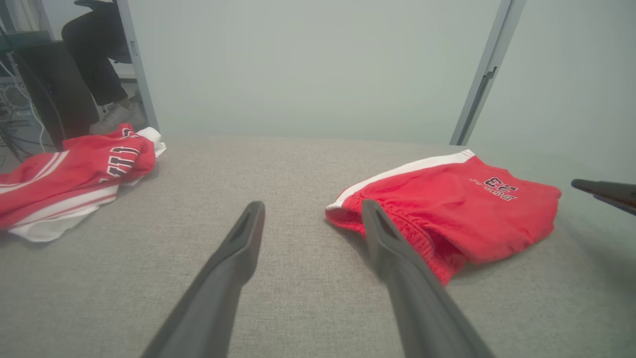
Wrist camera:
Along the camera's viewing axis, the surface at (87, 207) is 24.9 centimeters out.
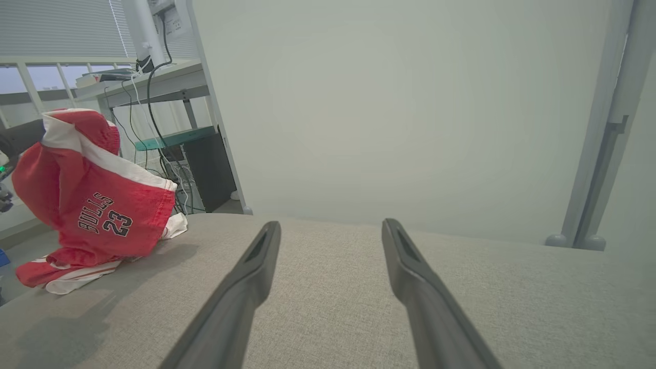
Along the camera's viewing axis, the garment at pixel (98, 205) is 31.8 centimeters out.
